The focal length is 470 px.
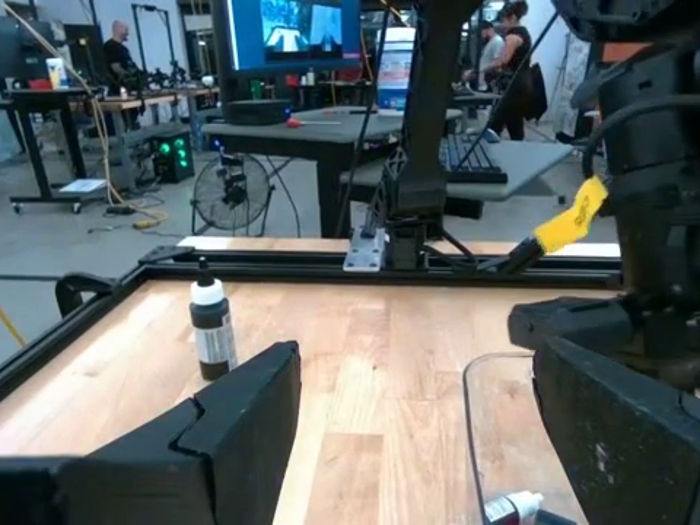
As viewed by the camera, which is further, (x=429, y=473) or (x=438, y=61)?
(x=438, y=61)

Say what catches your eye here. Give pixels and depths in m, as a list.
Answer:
- white-capped bottle [209,324]: 0.429 m

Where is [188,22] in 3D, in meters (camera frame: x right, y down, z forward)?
(-1.633, -2.440, 4.868)

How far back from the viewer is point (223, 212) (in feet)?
11.324

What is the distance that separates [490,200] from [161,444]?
0.845 meters

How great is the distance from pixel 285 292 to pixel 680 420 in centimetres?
58.3

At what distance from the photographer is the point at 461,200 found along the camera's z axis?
0.871 m

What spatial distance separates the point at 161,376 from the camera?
467 millimetres

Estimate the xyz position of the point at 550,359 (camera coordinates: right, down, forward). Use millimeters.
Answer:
(41, 20, 95)

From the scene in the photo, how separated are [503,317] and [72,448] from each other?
1.454 ft

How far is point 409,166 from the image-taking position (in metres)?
0.573

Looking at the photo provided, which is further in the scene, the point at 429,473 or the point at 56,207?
the point at 56,207

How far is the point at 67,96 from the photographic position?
372.0cm

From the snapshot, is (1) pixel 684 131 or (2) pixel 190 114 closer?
(1) pixel 684 131

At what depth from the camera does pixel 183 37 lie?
16.110 feet

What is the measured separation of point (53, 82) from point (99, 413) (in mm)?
4185

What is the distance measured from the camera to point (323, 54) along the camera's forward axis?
1.374 meters

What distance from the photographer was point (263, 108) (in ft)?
3.748
